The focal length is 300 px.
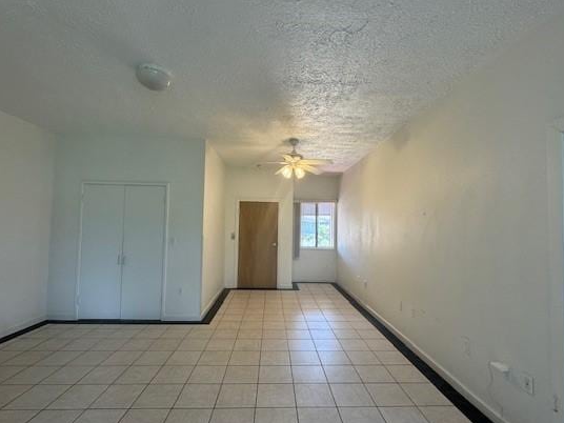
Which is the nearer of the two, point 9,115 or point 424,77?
point 424,77

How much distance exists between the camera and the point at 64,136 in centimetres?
428

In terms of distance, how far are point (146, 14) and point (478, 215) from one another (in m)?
2.62

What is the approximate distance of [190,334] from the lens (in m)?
3.75

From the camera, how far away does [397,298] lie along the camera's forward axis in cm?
374

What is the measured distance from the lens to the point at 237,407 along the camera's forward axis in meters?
2.21

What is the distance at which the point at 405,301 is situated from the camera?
138 inches

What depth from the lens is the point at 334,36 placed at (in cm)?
195

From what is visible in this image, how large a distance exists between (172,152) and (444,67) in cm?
349

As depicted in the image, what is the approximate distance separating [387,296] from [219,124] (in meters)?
3.14

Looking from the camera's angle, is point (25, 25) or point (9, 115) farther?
point (9, 115)

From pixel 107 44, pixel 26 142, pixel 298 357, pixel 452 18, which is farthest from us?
pixel 26 142

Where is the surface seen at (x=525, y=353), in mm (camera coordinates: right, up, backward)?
(1495, -871, -1820)

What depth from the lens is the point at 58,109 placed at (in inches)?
133

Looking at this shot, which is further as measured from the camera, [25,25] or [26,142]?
[26,142]

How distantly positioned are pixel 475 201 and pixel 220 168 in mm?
4361

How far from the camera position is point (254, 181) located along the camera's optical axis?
6.56 meters

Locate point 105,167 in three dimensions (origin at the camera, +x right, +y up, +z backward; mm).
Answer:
(-2497, 613, -4287)

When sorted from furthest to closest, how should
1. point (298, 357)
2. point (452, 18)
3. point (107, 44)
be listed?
point (298, 357), point (107, 44), point (452, 18)

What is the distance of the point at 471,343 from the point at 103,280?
14.4 feet

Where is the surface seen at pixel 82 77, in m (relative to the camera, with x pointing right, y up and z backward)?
(-1.70, 1.14, -2.59)

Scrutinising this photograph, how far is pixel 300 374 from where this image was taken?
2724mm

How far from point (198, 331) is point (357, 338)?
78.8 inches
